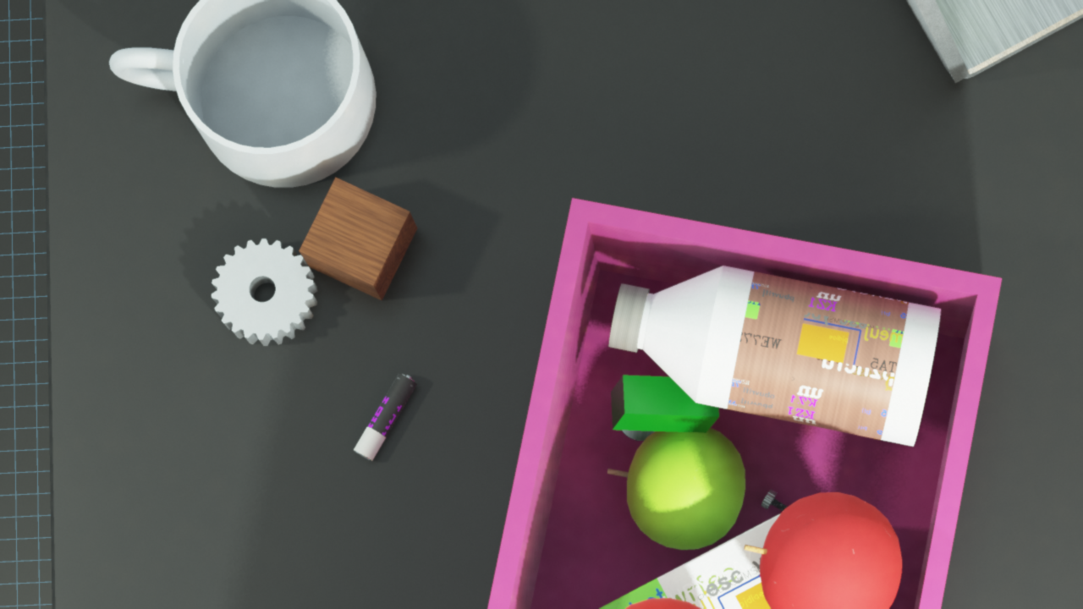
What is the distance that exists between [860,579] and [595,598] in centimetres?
19.0

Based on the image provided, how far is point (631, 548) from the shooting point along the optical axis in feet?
5.956

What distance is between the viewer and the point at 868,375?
169.8cm

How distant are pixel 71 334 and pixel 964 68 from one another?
457 mm

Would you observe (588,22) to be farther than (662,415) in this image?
Yes

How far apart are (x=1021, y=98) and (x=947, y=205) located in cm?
6.5

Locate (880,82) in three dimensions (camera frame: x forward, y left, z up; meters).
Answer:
(1.853, -0.167, 0.110)

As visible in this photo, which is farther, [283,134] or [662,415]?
[283,134]

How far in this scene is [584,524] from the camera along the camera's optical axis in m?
1.819

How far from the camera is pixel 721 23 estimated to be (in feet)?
6.112

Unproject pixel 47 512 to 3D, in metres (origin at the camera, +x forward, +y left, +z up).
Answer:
(2.742, 0.361, -0.152)

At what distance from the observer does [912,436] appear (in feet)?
5.617

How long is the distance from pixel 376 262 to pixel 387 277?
2.6 cm

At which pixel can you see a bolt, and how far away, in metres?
(772, 501), 1.809 metres

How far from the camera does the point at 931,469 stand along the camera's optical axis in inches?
71.40

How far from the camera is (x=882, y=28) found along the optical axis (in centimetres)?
185.8

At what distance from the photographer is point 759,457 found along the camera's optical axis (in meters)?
1.820

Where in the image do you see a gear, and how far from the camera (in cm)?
(255, 274), 183.5 cm
